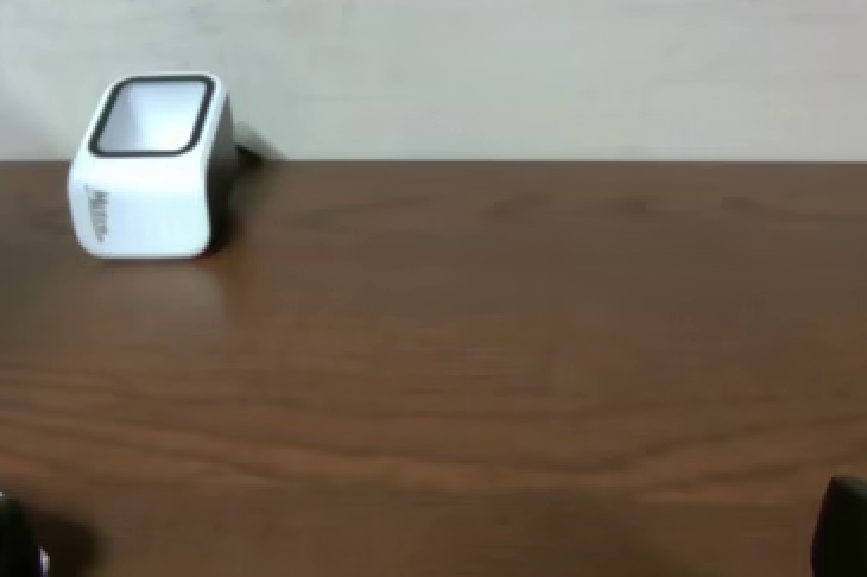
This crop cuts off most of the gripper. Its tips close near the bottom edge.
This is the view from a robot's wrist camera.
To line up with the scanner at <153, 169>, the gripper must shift left.
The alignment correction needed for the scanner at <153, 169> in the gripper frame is 16 centimeters to the left and 6 centimeters down.
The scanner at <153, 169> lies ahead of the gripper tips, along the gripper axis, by 37 centimeters.
